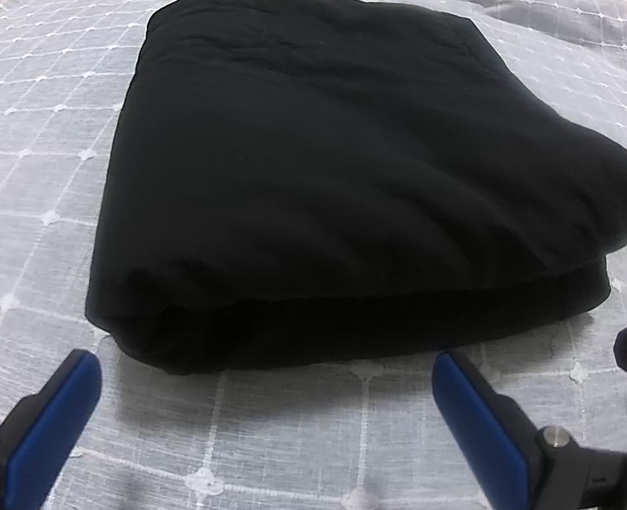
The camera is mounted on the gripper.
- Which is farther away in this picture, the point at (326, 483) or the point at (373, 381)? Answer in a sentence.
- Of the two, the point at (326, 483) and the point at (373, 381), the farther is the point at (373, 381).
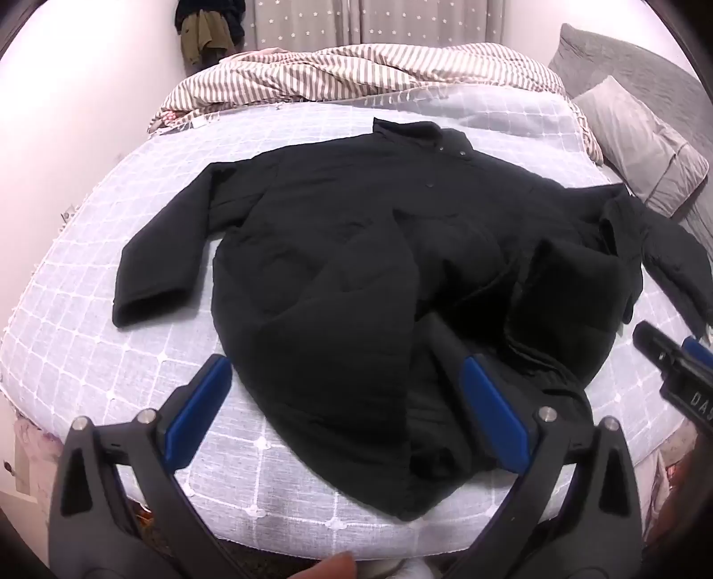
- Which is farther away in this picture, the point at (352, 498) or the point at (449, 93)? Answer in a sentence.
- Of the two, the point at (352, 498) and the point at (449, 93), the farther is the point at (449, 93).
